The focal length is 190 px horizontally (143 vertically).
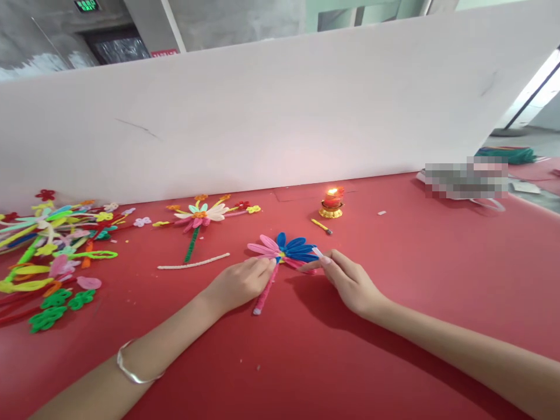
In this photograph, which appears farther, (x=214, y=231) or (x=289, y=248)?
(x=214, y=231)

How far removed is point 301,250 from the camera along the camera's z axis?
36.8 cm

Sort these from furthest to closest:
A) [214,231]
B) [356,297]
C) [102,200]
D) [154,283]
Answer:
[102,200]
[214,231]
[154,283]
[356,297]

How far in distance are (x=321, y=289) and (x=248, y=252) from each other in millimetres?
158

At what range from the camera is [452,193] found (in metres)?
0.891

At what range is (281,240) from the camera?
0.397m

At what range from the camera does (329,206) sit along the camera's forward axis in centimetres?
44.2

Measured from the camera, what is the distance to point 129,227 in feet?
1.554

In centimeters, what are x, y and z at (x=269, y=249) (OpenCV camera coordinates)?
(-2.2, 10.3, 36.6)

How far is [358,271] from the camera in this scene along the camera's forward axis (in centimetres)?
25.9

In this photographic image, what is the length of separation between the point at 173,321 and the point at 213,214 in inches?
11.79

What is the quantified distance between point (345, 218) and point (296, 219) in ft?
0.371

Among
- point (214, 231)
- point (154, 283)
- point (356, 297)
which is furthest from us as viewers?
point (214, 231)

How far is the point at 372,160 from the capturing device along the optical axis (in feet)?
1.982

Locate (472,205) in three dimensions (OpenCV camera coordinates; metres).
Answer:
(0.436, -0.012, 0.471)

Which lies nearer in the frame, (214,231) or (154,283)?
(154,283)

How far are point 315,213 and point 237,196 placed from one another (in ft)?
0.794

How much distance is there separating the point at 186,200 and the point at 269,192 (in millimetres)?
258

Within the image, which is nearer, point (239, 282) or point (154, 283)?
point (239, 282)

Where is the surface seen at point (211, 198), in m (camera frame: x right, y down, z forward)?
(-0.209, -0.046, 0.561)

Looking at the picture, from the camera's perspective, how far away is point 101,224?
0.452 m

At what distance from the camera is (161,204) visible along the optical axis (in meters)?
0.557

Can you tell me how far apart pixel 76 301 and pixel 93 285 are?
0.123ft
